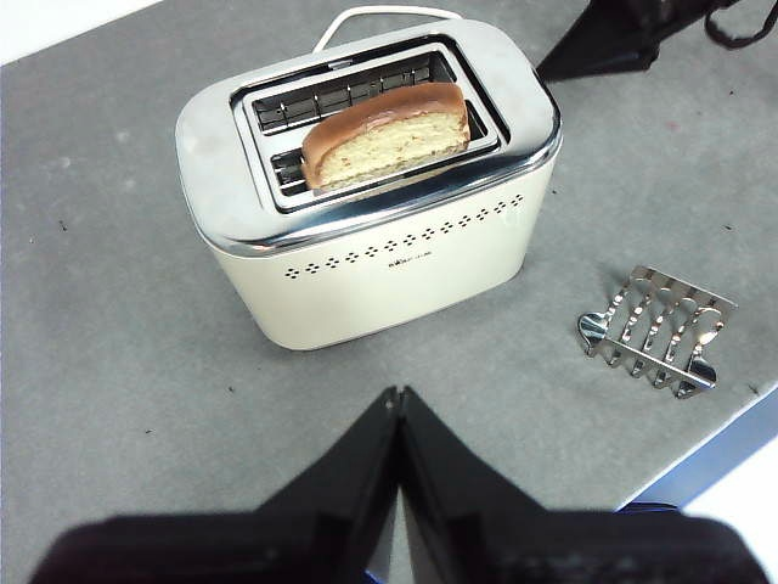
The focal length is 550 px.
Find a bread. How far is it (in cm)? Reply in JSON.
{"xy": [406, 127], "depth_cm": 31.7}
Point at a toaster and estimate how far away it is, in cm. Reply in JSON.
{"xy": [342, 264], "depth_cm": 35.6}
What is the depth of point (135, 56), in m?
0.667
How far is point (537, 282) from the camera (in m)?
0.507
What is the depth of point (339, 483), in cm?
8.6
